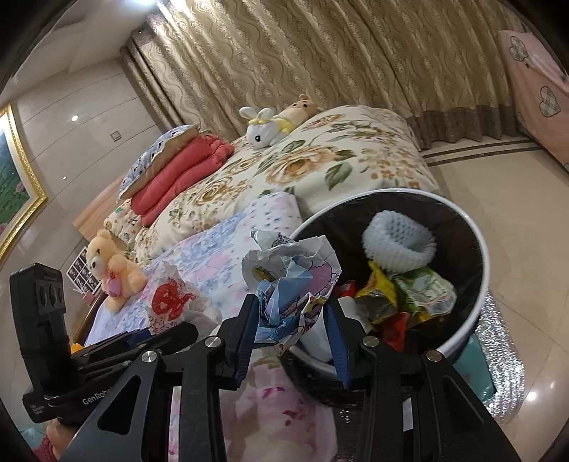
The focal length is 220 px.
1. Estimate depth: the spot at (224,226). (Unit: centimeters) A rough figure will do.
48 cm
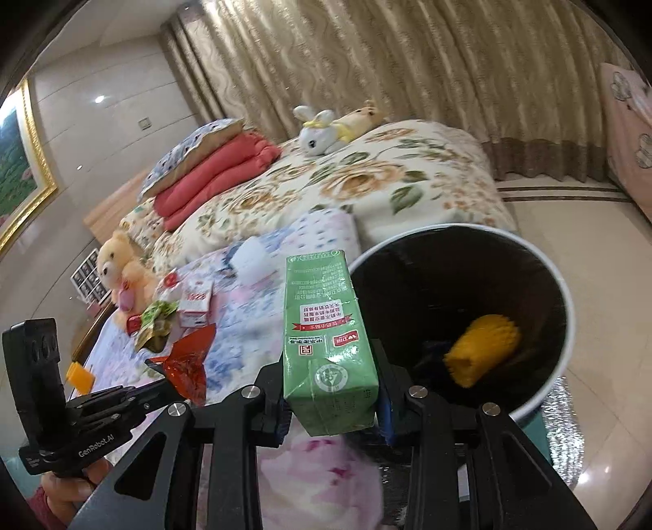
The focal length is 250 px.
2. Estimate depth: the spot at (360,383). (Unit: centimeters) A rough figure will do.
8 cm
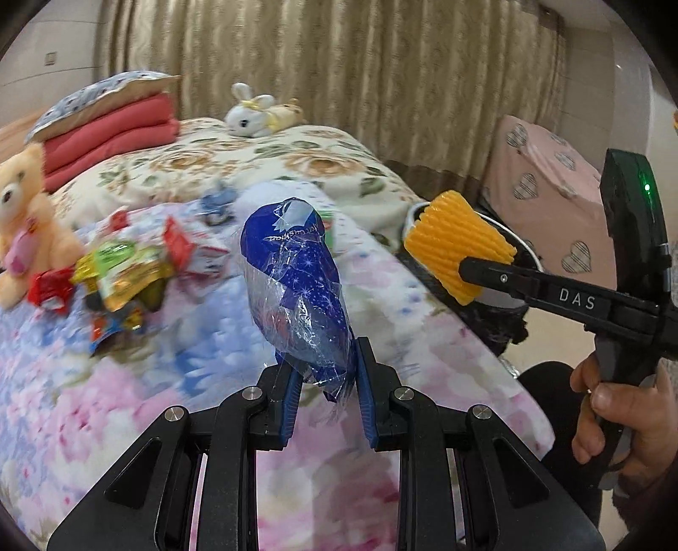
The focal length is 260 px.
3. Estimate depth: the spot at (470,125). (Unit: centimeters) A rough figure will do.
136 cm
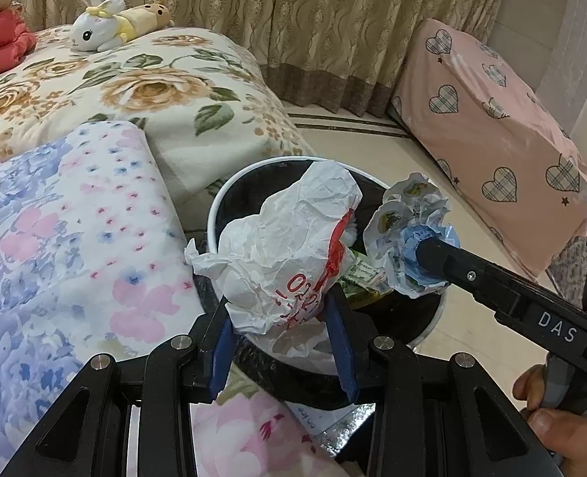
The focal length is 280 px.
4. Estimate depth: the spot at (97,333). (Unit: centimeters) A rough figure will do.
15 cm
